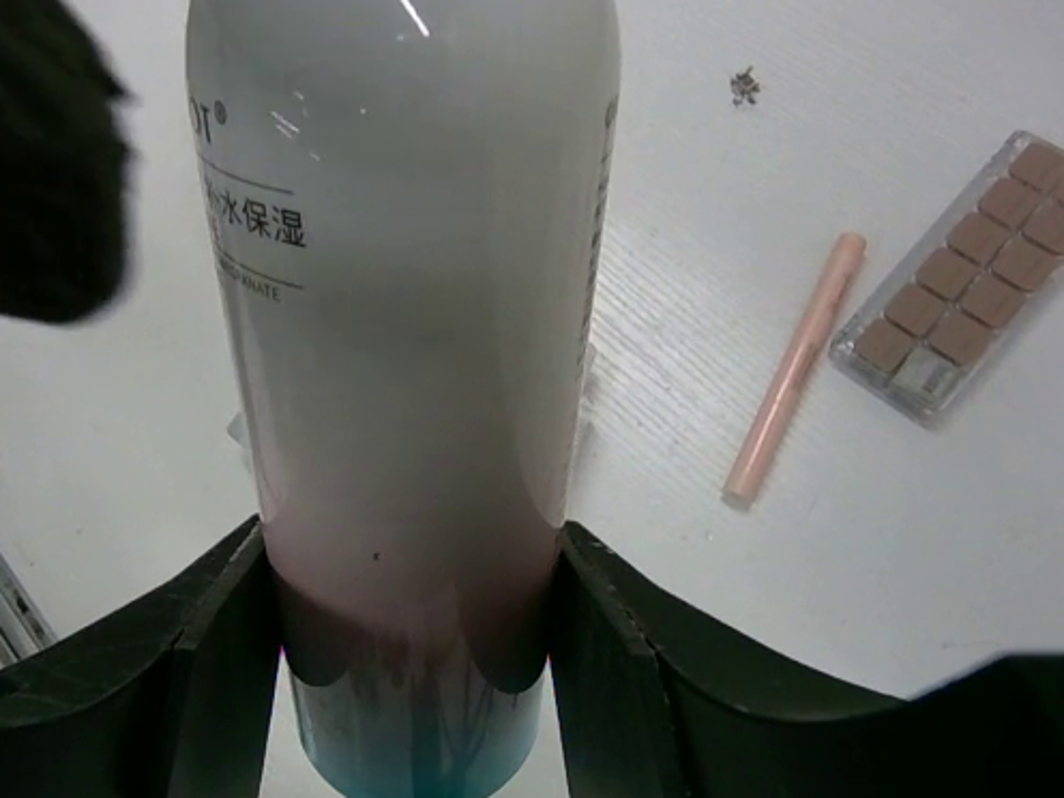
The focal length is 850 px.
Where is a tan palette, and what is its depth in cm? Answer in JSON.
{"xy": [1005, 243], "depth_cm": 35.3}
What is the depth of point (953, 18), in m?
0.396
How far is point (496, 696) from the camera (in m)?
0.124
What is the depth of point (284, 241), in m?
0.081
